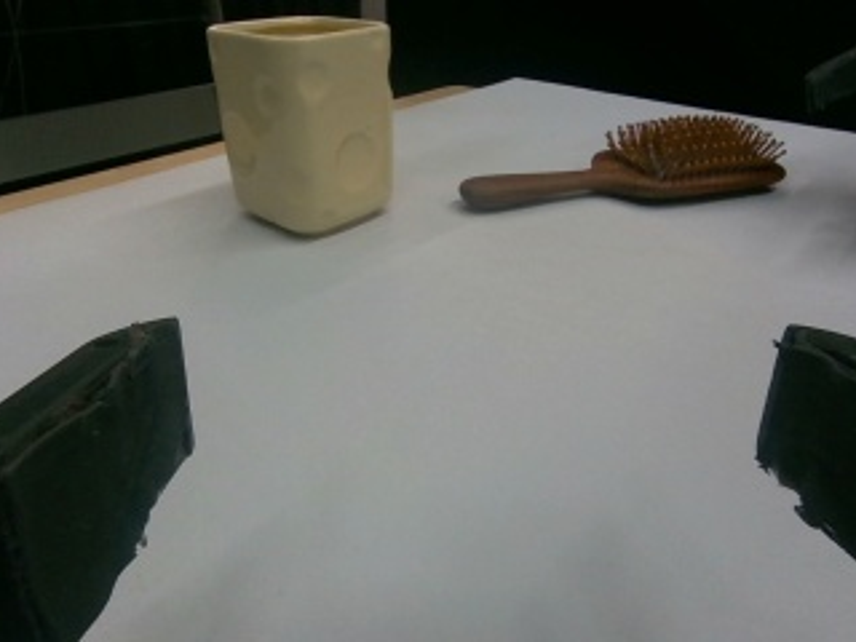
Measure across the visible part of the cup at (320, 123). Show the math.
Real span ≈ 9.8 cm
Endpoints: (224, 128), (392, 121)
Span in pixels = √((392 − 224)² + (128 − 121)²) = 168 px
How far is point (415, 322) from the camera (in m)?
0.27
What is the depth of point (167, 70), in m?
1.67
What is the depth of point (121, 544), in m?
0.07
